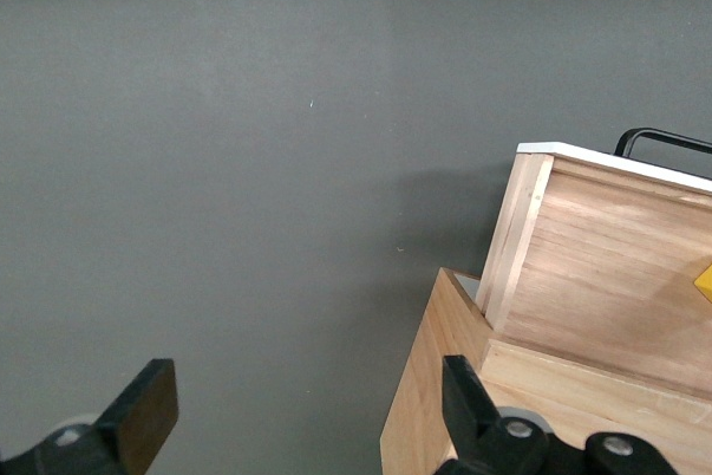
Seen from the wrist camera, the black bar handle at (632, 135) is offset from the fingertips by 263 mm right.
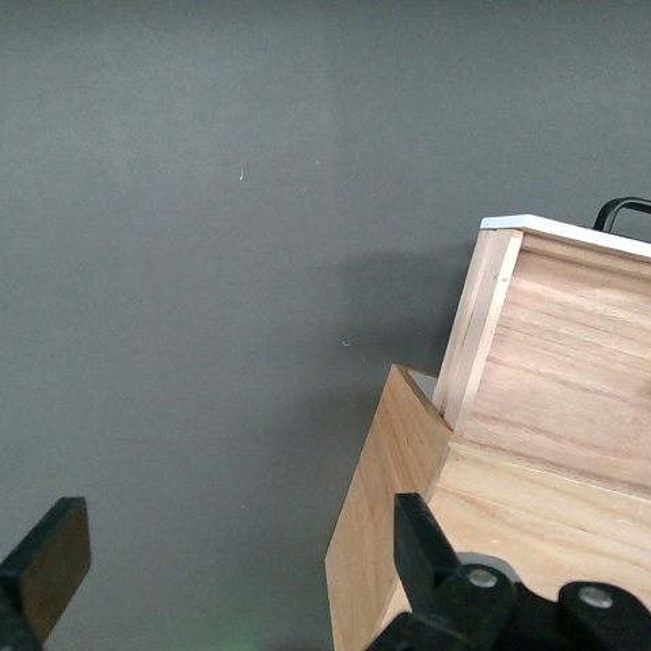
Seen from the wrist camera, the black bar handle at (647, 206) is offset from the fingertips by 292 mm right.
